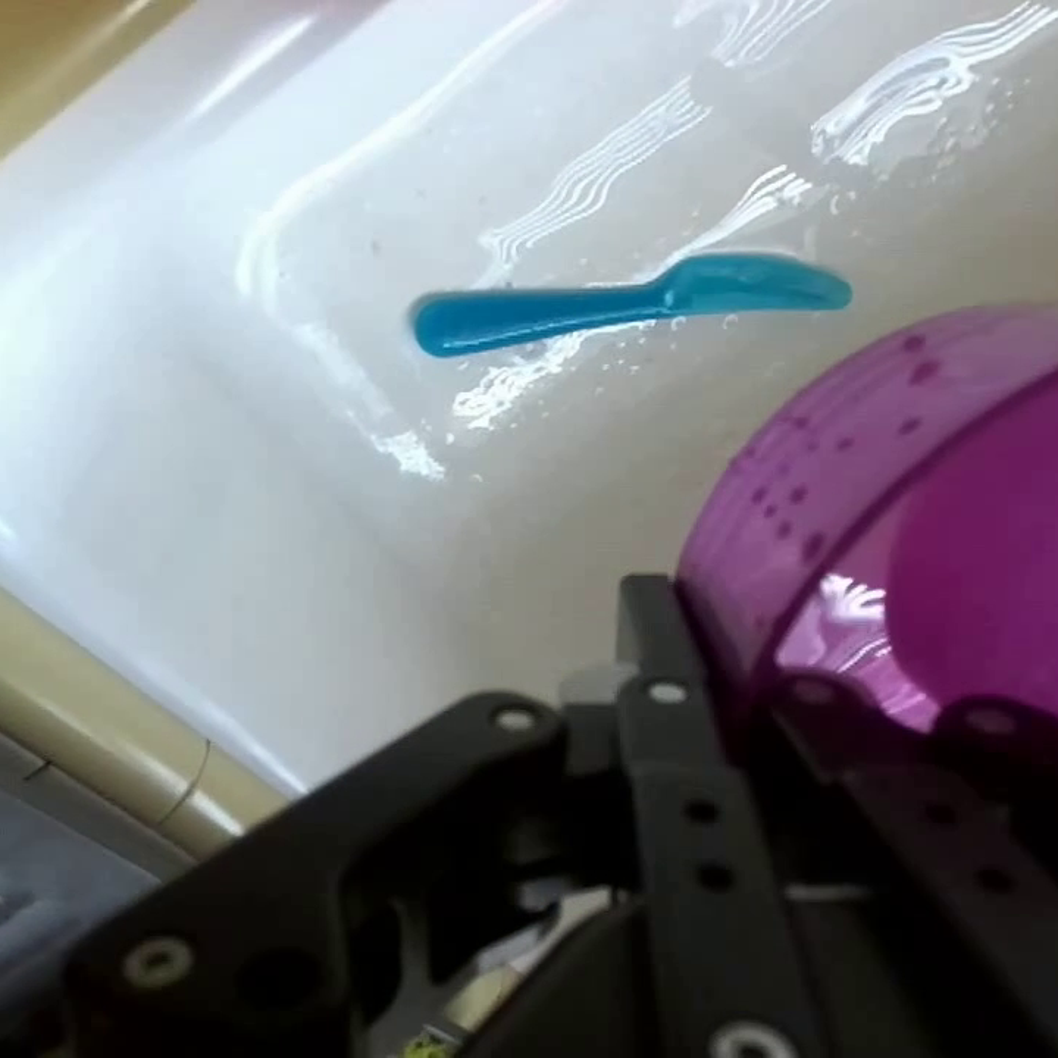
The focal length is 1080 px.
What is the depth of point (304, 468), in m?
0.403
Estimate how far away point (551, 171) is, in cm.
38.0
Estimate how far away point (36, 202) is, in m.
0.215
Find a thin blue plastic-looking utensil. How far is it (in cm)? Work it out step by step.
Position in the image: (470, 321)
Edges: (414, 326), (832, 274)
Span in the image = √((832 - 414)² + (326 - 274)²) = 421 px
True span ≈ 16.7 cm
Distance = focal length · true span / span in the image = 1080 · 16.7 / 421 = 42.8 cm
